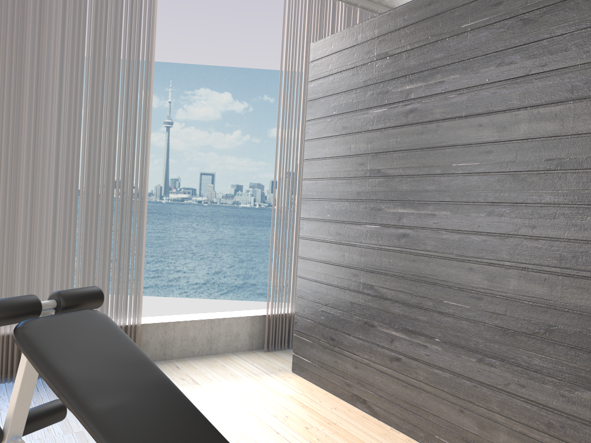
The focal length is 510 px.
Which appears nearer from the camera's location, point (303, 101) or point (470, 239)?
point (470, 239)

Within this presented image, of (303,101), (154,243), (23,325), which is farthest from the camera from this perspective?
(154,243)

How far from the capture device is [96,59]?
3041mm

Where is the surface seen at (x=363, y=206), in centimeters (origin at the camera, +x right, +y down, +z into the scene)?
(37, -8, 281)

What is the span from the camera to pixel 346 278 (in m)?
2.91

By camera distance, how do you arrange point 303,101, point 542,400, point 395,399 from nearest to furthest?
1. point 542,400
2. point 395,399
3. point 303,101

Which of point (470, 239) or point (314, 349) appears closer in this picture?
point (470, 239)

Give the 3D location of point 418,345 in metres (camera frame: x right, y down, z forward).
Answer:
(0.59, 0.59, 2.44)

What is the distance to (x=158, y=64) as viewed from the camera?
3190cm

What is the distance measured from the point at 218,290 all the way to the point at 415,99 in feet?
101

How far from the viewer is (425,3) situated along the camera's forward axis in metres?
2.48

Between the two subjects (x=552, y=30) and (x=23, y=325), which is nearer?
(x=23, y=325)

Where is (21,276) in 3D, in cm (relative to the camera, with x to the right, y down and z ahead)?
(-155, 31, 290)

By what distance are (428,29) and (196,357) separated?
254cm

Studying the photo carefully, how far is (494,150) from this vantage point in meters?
2.12

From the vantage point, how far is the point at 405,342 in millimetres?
2513

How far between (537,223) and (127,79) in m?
2.45

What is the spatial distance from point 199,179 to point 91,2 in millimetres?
29613

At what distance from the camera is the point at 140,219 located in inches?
128

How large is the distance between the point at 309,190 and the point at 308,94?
2.03 ft

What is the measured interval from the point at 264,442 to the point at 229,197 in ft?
99.6

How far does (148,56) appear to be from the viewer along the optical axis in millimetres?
3235

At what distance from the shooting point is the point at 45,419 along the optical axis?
184 centimetres
